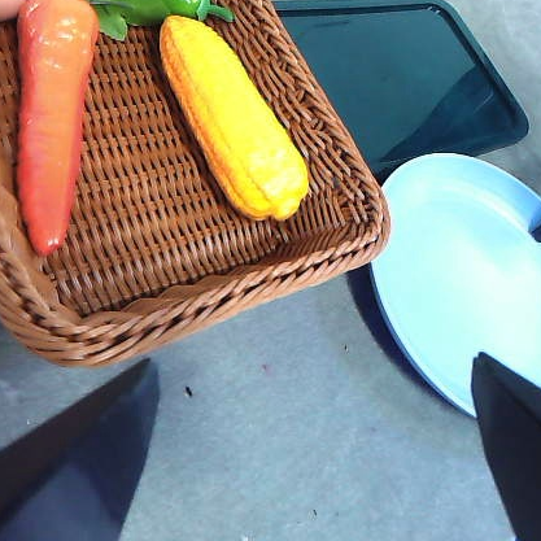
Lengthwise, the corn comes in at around 14 cm.
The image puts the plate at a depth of 42 cm.
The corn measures 4 cm across.
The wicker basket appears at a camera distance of 31 cm.
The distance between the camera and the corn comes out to 31 cm.
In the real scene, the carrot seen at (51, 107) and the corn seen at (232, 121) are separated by 9 cm, point to point.
